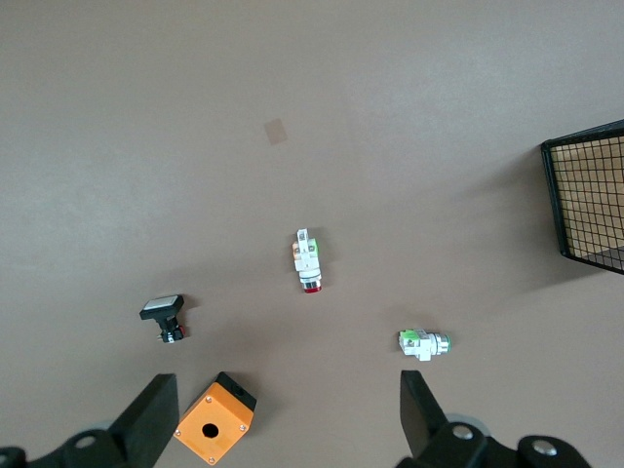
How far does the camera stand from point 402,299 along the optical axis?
526 millimetres

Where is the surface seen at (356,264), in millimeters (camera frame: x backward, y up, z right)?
(-519, -36, 57)

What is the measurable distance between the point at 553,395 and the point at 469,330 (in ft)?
0.534

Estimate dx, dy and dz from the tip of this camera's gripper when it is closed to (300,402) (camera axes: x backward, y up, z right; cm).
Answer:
(-38.9, -17.8, -1.1)

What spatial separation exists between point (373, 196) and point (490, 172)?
0.157 m

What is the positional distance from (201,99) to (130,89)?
94 mm

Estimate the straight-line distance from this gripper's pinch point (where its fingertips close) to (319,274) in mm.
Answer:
325

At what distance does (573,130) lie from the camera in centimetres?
48.5

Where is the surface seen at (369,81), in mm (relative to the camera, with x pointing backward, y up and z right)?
(-480, 200, 69)

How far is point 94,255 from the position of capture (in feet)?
1.716

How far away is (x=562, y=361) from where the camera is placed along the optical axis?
1.757ft

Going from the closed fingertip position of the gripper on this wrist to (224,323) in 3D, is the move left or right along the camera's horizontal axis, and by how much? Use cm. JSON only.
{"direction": "left", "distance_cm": 11.8}

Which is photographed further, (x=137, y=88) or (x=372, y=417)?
(x=372, y=417)

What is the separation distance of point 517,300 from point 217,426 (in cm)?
43.9

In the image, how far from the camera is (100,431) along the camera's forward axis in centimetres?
11.0

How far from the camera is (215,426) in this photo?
49.5 cm

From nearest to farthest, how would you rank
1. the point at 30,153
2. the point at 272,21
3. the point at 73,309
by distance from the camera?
the point at 272,21
the point at 30,153
the point at 73,309

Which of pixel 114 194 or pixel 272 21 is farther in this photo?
pixel 114 194

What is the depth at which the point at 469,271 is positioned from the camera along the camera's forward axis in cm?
51.7

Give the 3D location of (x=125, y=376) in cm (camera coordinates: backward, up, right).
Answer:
(-55.1, -20.4, -27.9)

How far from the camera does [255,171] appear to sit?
19.71 inches

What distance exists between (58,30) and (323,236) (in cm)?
42.8

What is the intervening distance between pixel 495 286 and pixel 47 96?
2.138ft

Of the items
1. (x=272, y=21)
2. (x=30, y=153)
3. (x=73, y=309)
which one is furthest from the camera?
(x=73, y=309)

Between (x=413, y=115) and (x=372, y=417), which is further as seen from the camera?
(x=372, y=417)

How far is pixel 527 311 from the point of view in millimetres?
525

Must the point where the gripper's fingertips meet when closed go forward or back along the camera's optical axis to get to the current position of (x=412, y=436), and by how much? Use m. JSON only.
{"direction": "back", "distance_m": 0.033}
